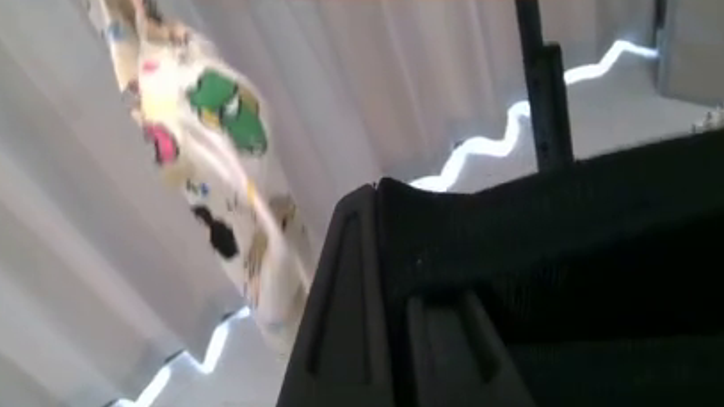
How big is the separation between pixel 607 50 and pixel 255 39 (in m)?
1.102

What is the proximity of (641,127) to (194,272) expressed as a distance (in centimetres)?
117.3

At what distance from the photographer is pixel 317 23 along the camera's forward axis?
3.906ft

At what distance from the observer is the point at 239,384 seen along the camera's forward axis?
1.287 m

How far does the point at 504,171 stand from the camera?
1.543m

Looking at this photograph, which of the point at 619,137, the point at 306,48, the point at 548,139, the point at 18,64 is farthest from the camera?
the point at 619,137

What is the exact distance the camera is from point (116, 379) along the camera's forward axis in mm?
1283

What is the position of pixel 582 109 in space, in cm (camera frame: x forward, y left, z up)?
(161.9, -59.5, 25.4)

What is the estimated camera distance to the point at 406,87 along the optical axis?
4.618ft

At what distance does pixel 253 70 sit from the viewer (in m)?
1.153

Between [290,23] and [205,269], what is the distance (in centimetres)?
58.9

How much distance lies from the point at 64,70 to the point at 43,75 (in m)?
0.035

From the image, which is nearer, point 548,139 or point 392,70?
point 548,139

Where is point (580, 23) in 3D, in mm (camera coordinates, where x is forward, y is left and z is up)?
(1668, -607, 500)

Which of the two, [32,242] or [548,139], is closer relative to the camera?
[548,139]

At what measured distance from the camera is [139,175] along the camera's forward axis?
44.94 inches

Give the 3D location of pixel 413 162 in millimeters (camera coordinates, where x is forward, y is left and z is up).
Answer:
(1541, -131, 104)

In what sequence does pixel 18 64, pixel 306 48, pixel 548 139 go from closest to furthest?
pixel 548 139 → pixel 18 64 → pixel 306 48

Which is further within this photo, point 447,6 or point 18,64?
point 447,6

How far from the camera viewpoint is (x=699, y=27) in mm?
1455

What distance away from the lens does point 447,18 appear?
54.70 inches

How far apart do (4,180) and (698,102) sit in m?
1.606

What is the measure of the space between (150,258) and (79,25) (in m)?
0.508
